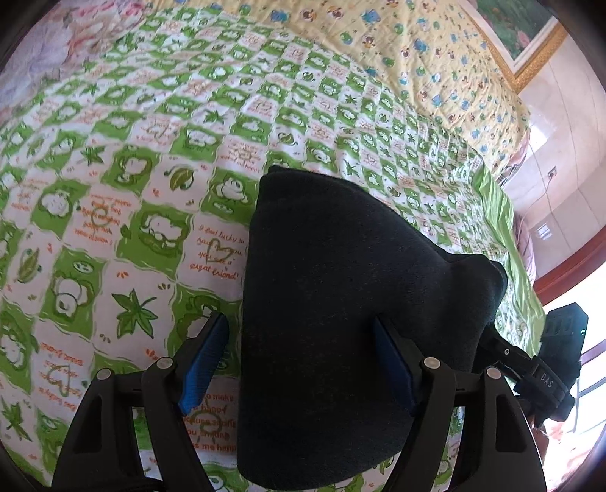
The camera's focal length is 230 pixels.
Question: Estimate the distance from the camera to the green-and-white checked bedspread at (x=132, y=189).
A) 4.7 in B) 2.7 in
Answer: A

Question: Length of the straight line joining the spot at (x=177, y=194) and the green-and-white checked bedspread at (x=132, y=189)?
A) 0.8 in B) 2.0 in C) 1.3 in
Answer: C

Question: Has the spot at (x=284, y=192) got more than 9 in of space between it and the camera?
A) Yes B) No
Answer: B

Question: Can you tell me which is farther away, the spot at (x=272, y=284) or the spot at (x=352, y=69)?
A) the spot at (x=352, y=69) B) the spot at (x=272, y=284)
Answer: A

